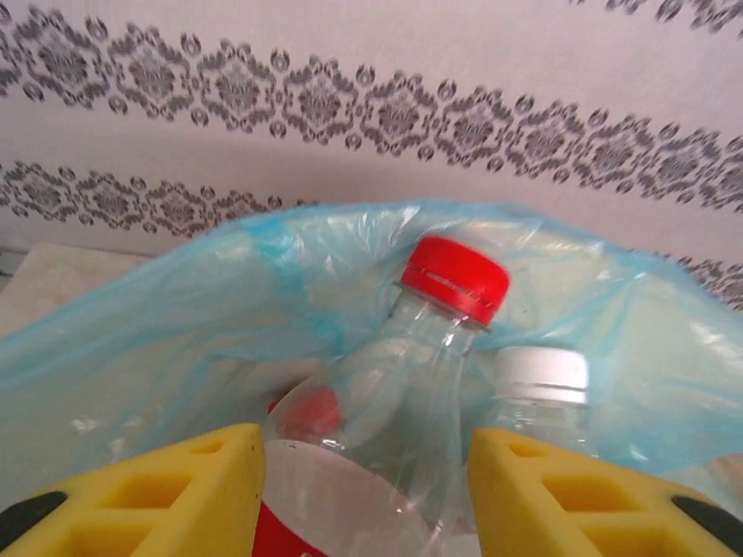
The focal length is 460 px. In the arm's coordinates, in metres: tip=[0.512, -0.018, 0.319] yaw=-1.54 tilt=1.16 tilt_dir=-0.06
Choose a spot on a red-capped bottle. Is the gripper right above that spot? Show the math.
Red-capped bottle: pixel (401, 390)
Spot straight below the gripper: (335, 502)
Error right in the image: about 0.017 m
Error up in the image: about 0.030 m
Image right, in the arm's axes = (cos(yaw), sin(yaw)) = (cos(-1.54), sin(-1.54)) = (0.031, -1.000)
Image up, in the arm's axes = (-sin(yaw), cos(yaw)) = (1.000, 0.031)
Move = error right * image right + error up * image up = 0.017 * (0.031, -1.000) + 0.030 * (1.000, 0.031) = (0.031, -0.016) m
New position = tip + move = (0.512, -0.018) + (0.031, -0.016) = (0.543, -0.034) m
Distance to move = sqrt(0.031^2 + (-0.016)^2) = 0.035 m
Lined up (within 0.02 m)? 0.035 >= 0.02, so no
